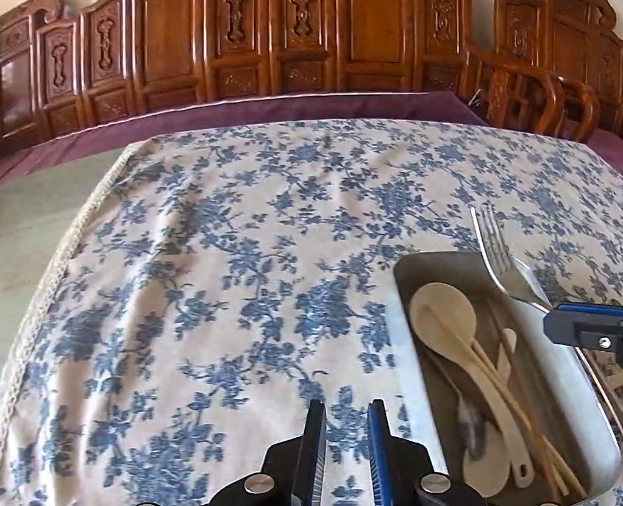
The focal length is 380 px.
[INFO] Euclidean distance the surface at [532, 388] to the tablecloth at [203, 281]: 31 centimetres
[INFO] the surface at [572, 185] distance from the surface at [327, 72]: 93 centimetres
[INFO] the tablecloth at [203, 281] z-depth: 35 centimetres
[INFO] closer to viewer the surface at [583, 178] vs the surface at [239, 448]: the surface at [239, 448]
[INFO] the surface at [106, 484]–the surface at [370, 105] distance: 113 centimetres
